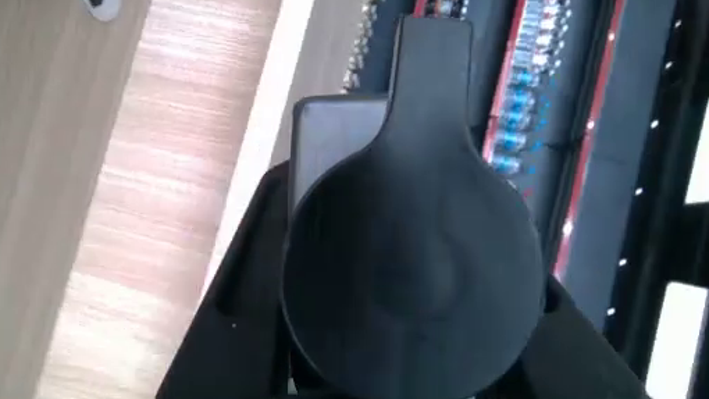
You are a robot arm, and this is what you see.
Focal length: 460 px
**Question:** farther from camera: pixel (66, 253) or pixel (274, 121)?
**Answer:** pixel (66, 253)

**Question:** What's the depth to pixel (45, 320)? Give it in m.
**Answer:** 0.510m

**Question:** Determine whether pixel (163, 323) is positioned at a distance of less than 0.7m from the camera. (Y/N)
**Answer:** Y

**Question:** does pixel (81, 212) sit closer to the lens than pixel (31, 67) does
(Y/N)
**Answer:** N

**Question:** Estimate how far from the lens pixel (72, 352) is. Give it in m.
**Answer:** 0.527m

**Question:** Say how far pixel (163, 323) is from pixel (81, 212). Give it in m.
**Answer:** 0.166m

